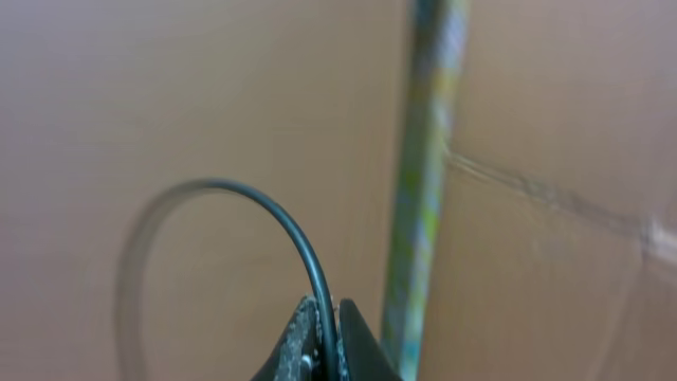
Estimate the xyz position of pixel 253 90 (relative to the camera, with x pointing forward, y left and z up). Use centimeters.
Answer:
(32.8, 7.8, 9.4)

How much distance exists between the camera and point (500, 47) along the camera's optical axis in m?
0.324

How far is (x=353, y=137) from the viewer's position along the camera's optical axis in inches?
14.98

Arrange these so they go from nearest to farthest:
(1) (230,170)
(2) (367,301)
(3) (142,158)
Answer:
(3) (142,158) → (1) (230,170) → (2) (367,301)

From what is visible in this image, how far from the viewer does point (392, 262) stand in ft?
1.535

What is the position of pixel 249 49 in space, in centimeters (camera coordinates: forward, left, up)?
(31.4, 7.9, 12.8)

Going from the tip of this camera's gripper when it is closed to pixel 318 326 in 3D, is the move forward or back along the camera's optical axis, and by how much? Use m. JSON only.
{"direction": "back", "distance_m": 0.019}

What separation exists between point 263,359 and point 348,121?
0.316 meters

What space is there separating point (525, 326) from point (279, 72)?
35.0 cm

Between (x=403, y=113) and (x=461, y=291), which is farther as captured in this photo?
(x=461, y=291)

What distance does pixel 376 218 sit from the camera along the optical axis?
1.405 feet

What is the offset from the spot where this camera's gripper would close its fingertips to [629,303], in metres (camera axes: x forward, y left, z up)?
(0.155, -0.217, -0.049)

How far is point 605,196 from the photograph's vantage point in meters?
0.257

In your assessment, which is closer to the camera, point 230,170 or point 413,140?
point 230,170

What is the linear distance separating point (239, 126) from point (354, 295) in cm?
26.5

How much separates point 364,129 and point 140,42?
0.740 feet

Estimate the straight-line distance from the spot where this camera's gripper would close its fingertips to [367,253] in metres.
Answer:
0.352

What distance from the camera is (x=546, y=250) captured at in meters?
0.307

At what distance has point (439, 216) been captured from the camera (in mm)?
445

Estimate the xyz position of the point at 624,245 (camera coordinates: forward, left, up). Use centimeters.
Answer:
(24.9, -21.2, -4.1)

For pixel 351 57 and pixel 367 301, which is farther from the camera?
pixel 367 301

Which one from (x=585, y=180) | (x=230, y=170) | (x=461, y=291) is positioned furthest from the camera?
(x=461, y=291)

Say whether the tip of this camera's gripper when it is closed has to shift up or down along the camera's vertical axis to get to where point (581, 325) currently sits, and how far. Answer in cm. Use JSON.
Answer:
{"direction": "down", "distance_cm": 8.0}

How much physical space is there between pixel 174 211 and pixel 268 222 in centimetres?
9.6

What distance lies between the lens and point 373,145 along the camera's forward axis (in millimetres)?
393

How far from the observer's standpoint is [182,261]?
0.355 meters

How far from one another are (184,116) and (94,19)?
0.316ft
